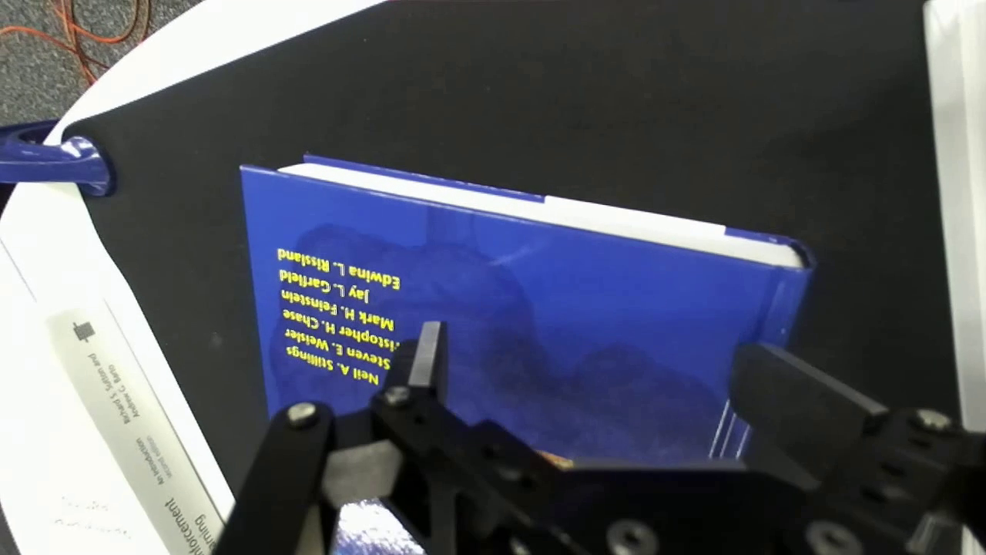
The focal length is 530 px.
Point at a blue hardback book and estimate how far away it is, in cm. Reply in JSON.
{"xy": [539, 286], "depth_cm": 16.3}
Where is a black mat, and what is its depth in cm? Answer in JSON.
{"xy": [615, 101], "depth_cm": 16.8}
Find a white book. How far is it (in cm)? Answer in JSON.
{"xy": [105, 428], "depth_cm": 31.4}
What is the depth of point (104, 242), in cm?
29.7
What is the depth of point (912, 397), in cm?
17.0
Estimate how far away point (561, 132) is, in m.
0.179
